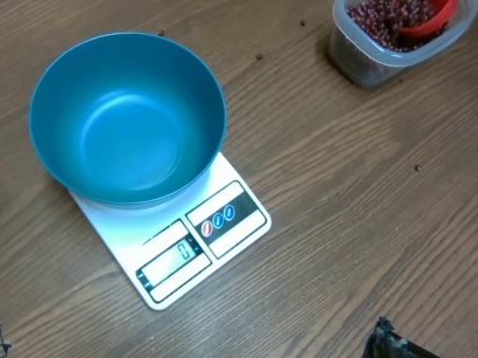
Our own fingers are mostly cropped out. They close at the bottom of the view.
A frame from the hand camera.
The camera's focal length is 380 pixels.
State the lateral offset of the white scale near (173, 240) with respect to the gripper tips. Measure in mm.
12mm left
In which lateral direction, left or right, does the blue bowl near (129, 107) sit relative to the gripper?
left
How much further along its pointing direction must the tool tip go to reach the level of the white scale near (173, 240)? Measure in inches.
10in
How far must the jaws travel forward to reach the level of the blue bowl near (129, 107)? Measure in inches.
13in
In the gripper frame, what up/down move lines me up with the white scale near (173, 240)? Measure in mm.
118mm down
